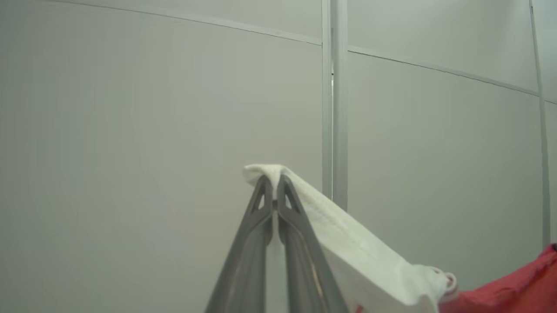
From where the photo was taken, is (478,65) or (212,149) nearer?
(212,149)

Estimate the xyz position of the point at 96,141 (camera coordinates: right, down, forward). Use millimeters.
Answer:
(-338, -45, 385)

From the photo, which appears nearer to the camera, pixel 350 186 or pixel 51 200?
pixel 51 200

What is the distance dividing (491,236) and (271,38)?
35.76 inches

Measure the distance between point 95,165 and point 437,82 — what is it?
880 mm

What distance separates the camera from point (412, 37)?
0.61 meters

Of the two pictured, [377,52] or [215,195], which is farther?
[377,52]

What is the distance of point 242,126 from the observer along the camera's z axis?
473 mm

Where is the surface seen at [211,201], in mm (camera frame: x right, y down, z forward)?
(-144, 75, 453)

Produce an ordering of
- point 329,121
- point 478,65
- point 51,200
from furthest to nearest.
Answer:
point 478,65
point 329,121
point 51,200

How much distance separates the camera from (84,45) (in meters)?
0.38

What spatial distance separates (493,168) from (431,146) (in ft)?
0.91

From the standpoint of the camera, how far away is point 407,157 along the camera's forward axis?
591 mm

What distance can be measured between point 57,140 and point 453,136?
0.97 m

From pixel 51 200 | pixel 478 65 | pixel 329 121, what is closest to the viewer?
pixel 51 200

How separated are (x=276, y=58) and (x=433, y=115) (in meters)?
0.48

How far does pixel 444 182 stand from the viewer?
622mm

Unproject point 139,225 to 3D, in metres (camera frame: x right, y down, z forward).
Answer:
(-0.267, 0.115, 0.401)

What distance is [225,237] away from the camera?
0.46 metres

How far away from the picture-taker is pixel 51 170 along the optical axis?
0.36 meters

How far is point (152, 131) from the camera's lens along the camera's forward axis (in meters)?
0.42

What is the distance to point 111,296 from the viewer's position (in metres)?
0.38

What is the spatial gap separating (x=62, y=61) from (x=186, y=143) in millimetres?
268
